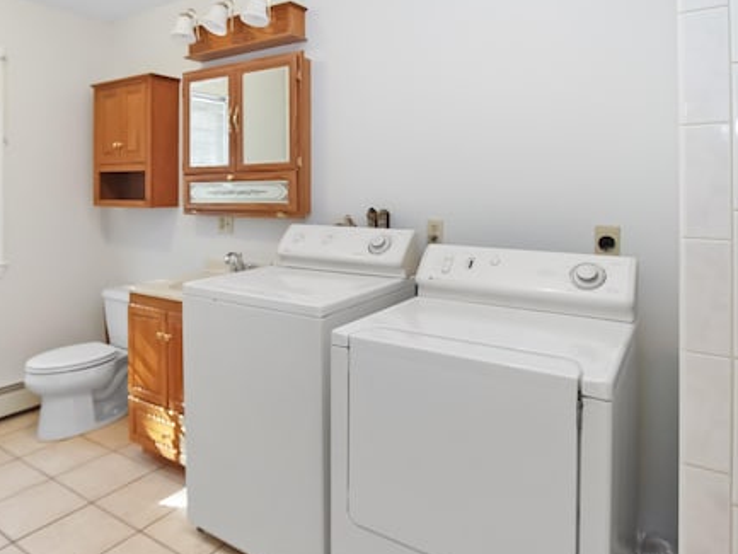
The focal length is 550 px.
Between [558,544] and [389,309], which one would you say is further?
[389,309]

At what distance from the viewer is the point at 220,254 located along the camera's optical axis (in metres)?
3.01

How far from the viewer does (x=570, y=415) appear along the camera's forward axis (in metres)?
1.21

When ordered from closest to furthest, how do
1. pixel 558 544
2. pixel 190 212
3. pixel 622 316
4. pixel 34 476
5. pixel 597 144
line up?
1. pixel 558 544
2. pixel 622 316
3. pixel 597 144
4. pixel 34 476
5. pixel 190 212

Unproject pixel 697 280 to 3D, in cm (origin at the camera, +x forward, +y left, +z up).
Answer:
(111, -62, -1)

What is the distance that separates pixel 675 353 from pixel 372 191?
1290mm

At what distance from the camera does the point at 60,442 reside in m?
2.79

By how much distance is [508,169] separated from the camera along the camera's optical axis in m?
2.14

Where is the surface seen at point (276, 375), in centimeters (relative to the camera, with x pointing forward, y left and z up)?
(175, 30, -32)

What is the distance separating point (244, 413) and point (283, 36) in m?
1.69

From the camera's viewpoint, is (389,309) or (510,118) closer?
(389,309)

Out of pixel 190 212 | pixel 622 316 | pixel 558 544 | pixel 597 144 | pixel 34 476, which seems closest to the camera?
pixel 558 544

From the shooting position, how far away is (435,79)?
226 cm

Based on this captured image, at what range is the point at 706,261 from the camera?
110 cm

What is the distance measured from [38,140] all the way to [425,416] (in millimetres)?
2922

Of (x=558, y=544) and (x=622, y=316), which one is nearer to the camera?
(x=558, y=544)

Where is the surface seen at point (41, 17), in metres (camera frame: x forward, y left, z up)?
(3.04, 1.90, 1.50)

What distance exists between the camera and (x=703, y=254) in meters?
1.10

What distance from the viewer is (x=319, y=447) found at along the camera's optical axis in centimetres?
168

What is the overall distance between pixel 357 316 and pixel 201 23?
5.41ft

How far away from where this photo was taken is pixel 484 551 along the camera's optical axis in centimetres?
132

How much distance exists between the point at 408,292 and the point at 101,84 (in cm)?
233

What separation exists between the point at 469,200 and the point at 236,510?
1451 millimetres
